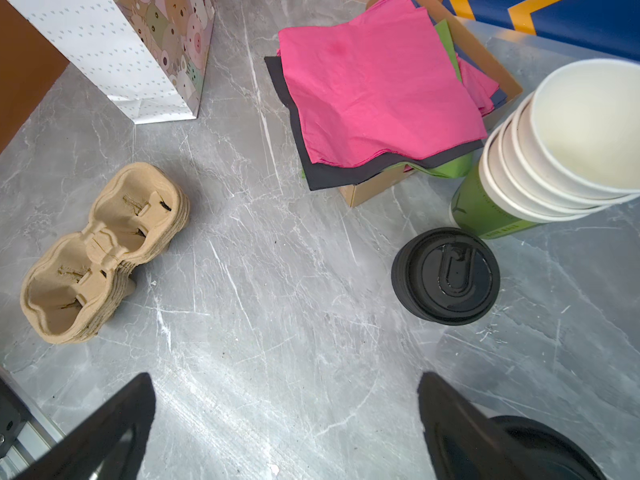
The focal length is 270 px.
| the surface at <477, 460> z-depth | 7.4 cm. |
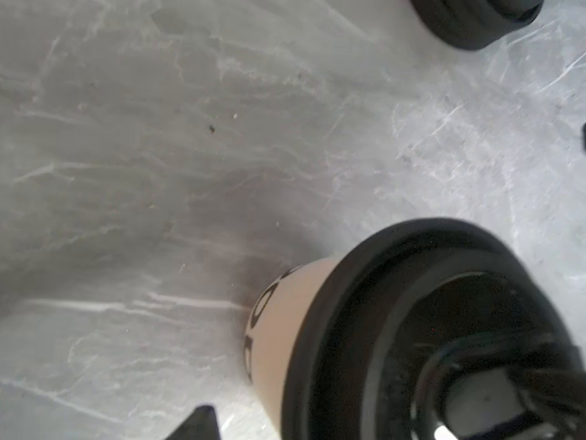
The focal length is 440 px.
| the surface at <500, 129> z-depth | 27.7 cm. |
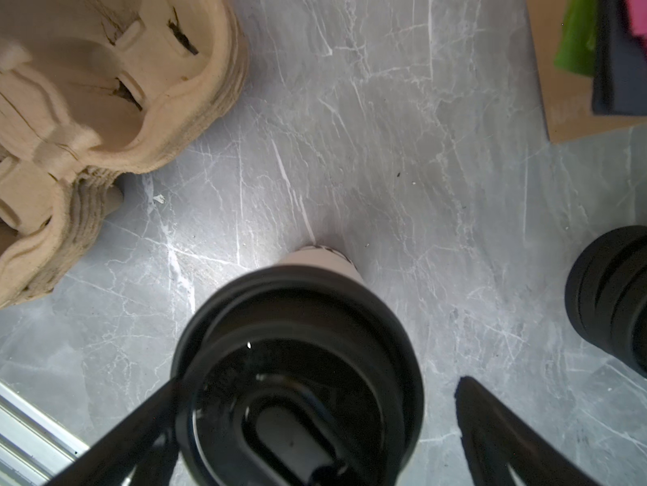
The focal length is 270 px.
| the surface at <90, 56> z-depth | 15.6 cm. |
